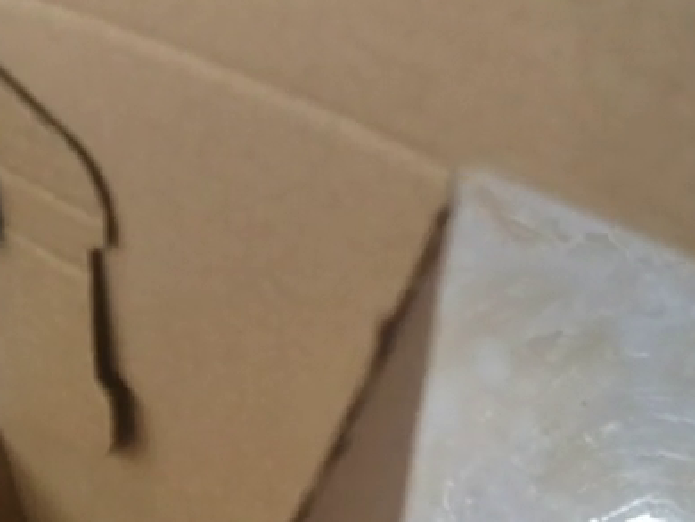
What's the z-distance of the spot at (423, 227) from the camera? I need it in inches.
3.6
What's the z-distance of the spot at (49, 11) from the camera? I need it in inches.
4.3
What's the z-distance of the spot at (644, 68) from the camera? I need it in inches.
2.8
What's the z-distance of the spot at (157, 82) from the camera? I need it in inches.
4.1
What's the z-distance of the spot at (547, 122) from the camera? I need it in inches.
3.1
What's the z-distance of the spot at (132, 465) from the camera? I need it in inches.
6.1
